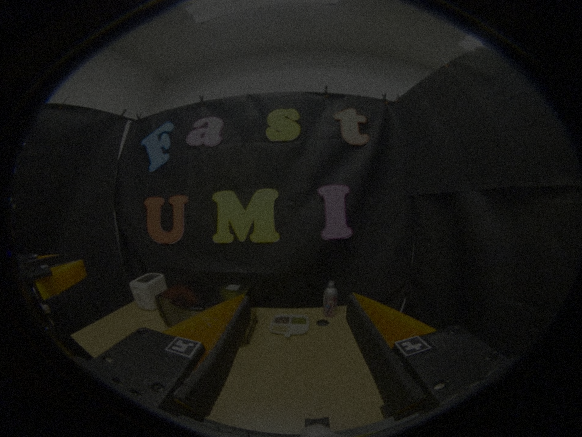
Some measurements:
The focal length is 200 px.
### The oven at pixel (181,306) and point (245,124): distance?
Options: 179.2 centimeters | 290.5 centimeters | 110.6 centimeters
110.6 centimeters

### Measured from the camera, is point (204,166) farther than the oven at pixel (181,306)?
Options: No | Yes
Yes

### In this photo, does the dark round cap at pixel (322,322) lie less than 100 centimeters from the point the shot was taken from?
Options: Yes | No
Yes

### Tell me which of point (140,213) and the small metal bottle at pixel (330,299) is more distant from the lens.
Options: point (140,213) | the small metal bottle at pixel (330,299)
point (140,213)

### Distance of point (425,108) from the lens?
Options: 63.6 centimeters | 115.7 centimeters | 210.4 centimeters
63.6 centimeters

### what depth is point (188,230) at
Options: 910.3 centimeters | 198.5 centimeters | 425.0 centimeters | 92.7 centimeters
92.7 centimeters

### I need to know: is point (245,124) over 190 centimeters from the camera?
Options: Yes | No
No

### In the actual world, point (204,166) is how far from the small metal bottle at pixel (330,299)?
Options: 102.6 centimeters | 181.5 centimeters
102.6 centimeters

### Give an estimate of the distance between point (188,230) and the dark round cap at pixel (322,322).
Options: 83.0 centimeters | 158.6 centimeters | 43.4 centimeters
83.0 centimeters

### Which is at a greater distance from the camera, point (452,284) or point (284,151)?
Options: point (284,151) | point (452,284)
point (284,151)

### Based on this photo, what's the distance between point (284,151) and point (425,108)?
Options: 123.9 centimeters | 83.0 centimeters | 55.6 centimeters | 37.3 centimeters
83.0 centimeters

